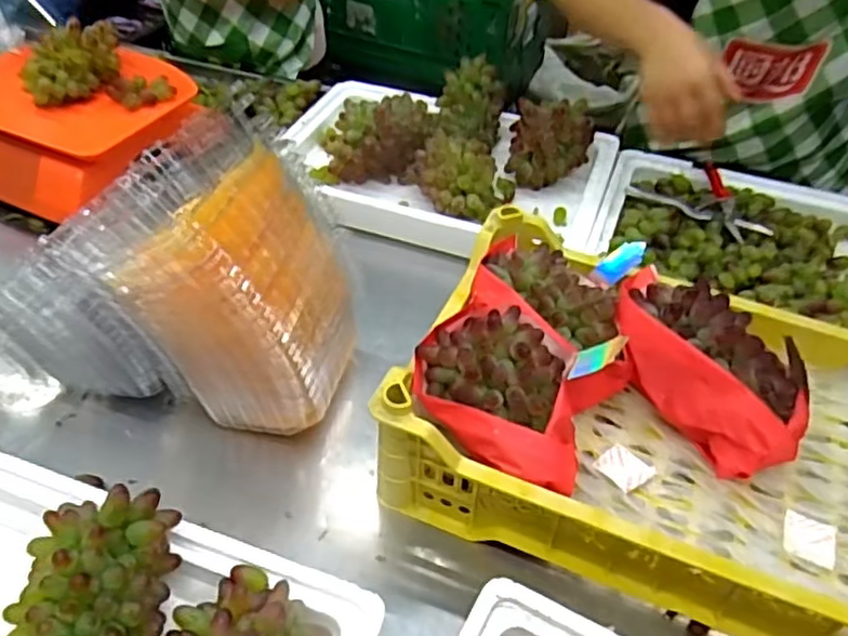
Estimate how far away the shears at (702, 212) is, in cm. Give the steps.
Edge pixels: (627, 187), (773, 235)
Physical span across the view ≈ 19.7 cm
Span in pixels = sqrt((773 - 627)^2 + (235 - 187)^2) = 154 px
Focal length ≈ 690 px
Distance from the camera = focal length * physical span / span in pixels = 690 * 19.7 / 154 = 88.3 cm
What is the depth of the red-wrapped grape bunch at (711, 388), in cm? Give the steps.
Edge pixels: (619, 322), (809, 419)
Physical span across the view ≈ 19.2 cm
Span in pixels = sqrt((809 - 619)^2 + (419 - 322)^2) = 213 px
Distance from the camera = focal length * physical span / span in pixels = 690 * 19.2 / 213 = 62.2 cm
